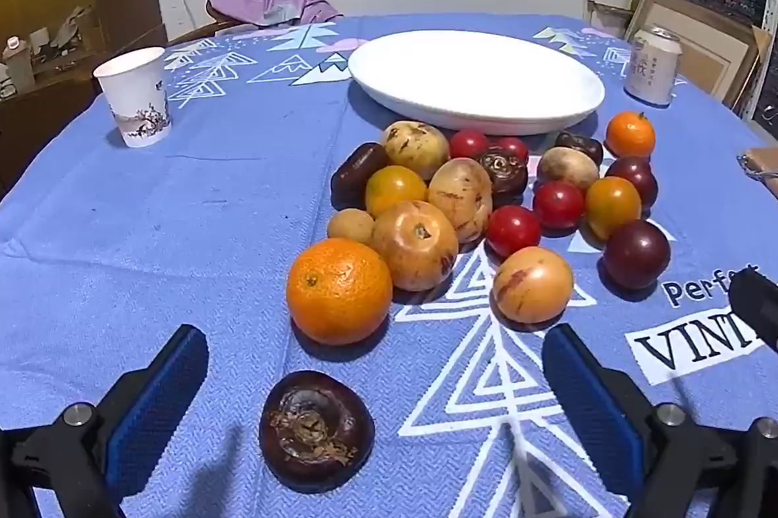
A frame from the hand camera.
> From the camera's view, compared with the paper cup, is the white plate @ 455,79 right or left?
right
> To get to the paper cup in this view, which way must the large orange @ 338,292 slide, left or right?
left
> The paper cup is fixed in place; which horizontal direction should the dark wrinkled fruit @ 315,429 be shifted to reach it?
left
> With the dark wrinkled fruit @ 315,429 as the fixed target, is the large orange @ 338,292 moved down or up in the image?
down
> Look at the dark wrinkled fruit @ 315,429. Is the white plate @ 455,79 closer to the camera than that, or farther?
farther
> In terms of distance from the camera, is the dark wrinkled fruit @ 315,429 closer or farther than the paper cup?
closer
